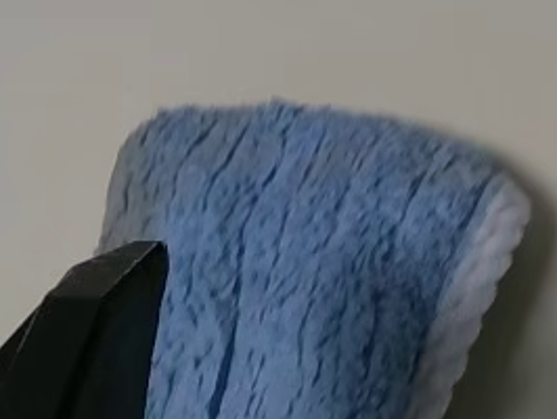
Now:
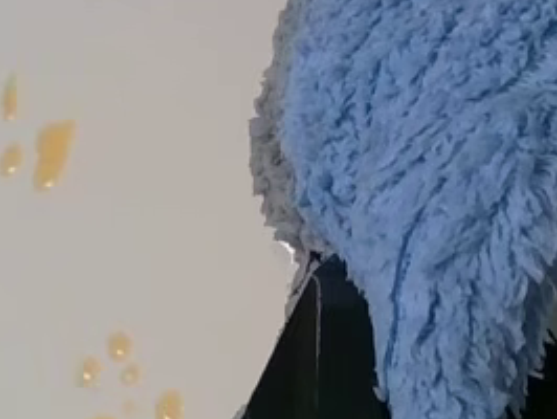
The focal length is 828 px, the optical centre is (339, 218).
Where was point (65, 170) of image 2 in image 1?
out of view
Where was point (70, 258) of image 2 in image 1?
out of view
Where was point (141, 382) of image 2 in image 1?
out of view
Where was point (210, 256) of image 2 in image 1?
out of view
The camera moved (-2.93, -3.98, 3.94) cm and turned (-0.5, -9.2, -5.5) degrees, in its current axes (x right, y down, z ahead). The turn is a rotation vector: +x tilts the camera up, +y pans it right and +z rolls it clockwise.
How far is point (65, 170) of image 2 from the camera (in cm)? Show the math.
Same point in image 1: out of view, so can't triangulate
Estimated depth ≈ 29.8 cm
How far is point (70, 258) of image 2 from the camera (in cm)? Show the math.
Same point in image 1: out of view, so can't triangulate
Estimated depth ≈ 27.8 cm
